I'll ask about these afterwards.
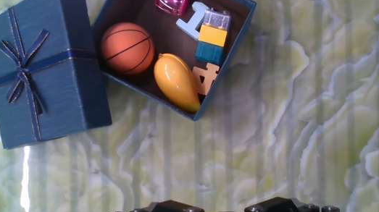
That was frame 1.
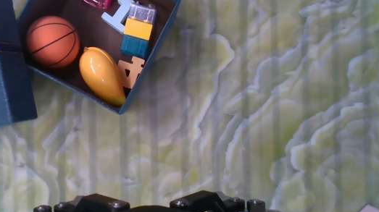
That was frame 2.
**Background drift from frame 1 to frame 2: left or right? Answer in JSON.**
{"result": "left"}

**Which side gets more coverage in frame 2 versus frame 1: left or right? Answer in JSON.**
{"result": "right"}

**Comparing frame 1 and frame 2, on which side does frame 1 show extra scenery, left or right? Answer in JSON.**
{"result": "left"}

